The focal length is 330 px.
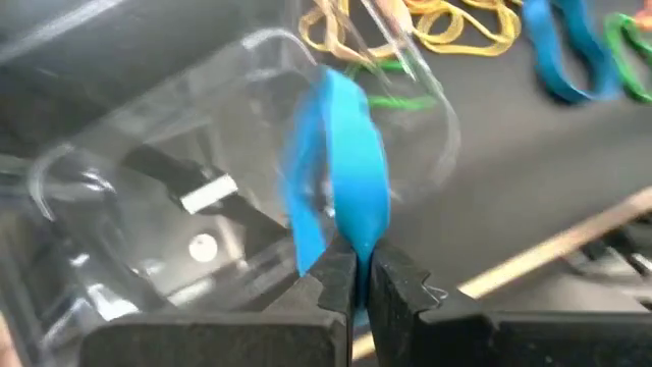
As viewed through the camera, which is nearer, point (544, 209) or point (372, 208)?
point (372, 208)

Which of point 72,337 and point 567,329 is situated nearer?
point 567,329

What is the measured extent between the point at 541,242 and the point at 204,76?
0.295 m

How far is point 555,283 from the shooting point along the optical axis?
26.2 cm

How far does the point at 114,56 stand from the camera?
24.4cm

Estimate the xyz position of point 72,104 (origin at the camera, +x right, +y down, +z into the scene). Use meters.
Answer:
(-0.188, -0.060, 0.240)

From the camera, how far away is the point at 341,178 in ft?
0.304

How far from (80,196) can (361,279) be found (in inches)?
9.37

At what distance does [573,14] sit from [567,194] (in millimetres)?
145

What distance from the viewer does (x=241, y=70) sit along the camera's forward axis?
248 millimetres

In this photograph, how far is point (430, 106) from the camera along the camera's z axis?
0.854ft

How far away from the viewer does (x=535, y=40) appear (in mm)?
267

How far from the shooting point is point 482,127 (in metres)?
0.263

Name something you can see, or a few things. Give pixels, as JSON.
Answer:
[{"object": "blue rubber band", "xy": [341, 194]}]

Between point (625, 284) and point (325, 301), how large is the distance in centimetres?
29.6

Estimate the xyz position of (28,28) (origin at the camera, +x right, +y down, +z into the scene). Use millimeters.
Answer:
(-221, -116, 240)

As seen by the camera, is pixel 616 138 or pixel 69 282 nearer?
pixel 69 282

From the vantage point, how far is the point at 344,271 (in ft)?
0.246
